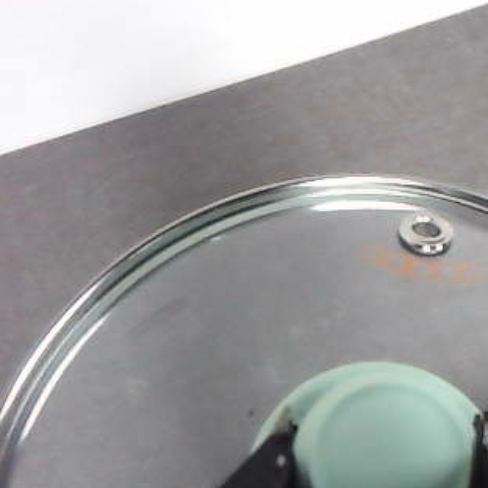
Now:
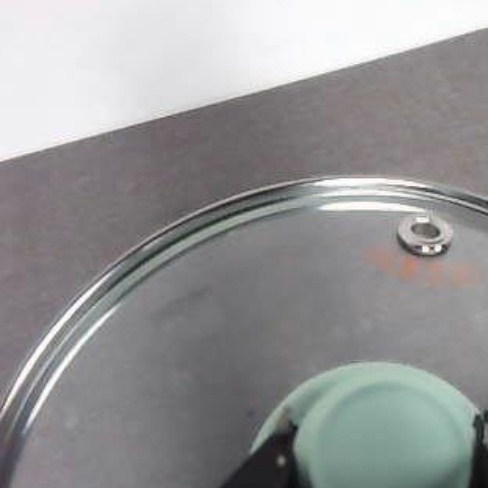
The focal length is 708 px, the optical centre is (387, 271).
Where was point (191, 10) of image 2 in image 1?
[131, 11]
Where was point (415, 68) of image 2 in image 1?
[367, 62]
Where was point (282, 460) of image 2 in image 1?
on the gripper
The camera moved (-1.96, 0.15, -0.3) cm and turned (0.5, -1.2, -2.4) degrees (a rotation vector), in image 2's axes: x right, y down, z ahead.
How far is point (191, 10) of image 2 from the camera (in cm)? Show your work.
Match in image 1: (131, 11)
Lens distortion: small
Without the rotation = (131, 11) rotated by (-0.5, 1.2, 2.4) degrees = (159, 10)
Parallax in x = 159 - 191 = -32 px
Pixels from centre = 159 - 387 = -228 px
Depth = (focal length * move right - pixels from centre * move ahead) / parallax = (708 * (-1.96) - (-228) * (-0.3)) / (-32) = (-1387.68 - 68.4) / (-32) = -1456.08 / (-32) = 45.5 cm
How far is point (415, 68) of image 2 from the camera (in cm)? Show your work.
Match in image 1: (367, 62)
Lens distortion: small
Without the rotation = (367, 62) rotated by (-0.5, 1.2, 2.4) degrees = (390, 68)
Parallax in x = 390 - 415 = -25 px
Pixels from centre = 390 - 387 = 3 px
Depth = (focal length * move right - pixels from centre * move ahead) / parallax = (708 * (-1.96) - 3 * (-0.3)) / (-25) = (-1387.68 - (-0.9)) / (-25) = -1386.78 / (-25) = 55.5 cm
